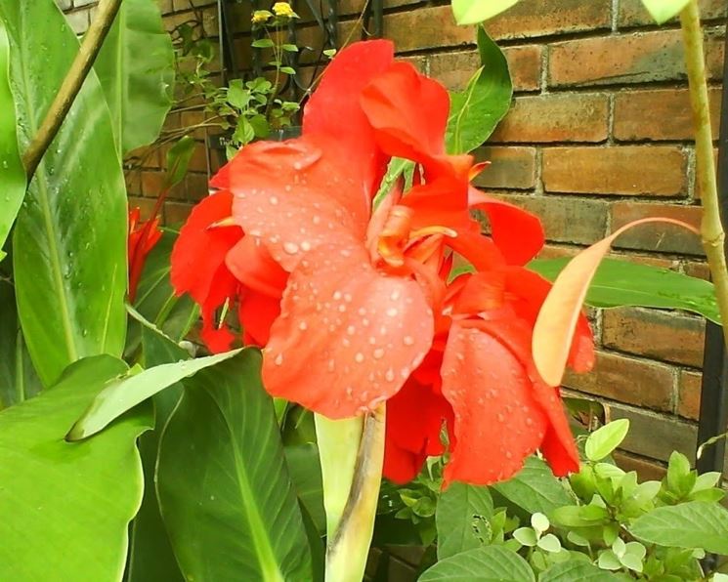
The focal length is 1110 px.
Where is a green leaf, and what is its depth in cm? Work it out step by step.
Location: (230, 480)
Edge pixels: (212, 367), (245, 578)
Apparent size = √((245 − 212)² + (578 − 367)²) = 214 px
True size ≈ 12.9 cm
Distance from the camera = focal length × true size / apparent size = 1110 × 12.9 / 214 = 66.9 cm
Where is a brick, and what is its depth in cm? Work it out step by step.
Location: (626, 60)
Edge pixels: (548, 63), (722, 52)
Apparent size = √((722 − 548)² + (63 − 52)²) = 174 px
True size ≈ 19.3 cm
Distance from the camera = focal length × true size / apparent size = 1110 × 19.3 / 174 = 123.1 cm
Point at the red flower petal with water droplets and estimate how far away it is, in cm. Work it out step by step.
Location: (345, 334)
Edge pixels: (298, 402), (384, 275)
Apparent size = √((384 − 298)² + (402 − 275)²) = 153 px
True size ≈ 6.7 cm
Distance from the camera = focal length × true size / apparent size = 1110 × 6.7 / 153 = 48.6 cm
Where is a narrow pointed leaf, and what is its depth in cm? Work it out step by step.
Location: (640, 286)
Edge pixels: (529, 267), (716, 302)
Apparent size = √((716 − 529)² + (302 − 267)²) = 190 px
True size ≈ 11.9 cm
Distance from the camera = focal length × true size / apparent size = 1110 × 11.9 / 190 = 69.5 cm
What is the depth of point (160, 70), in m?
1.026
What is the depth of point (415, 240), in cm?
54.2
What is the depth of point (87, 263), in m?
0.825
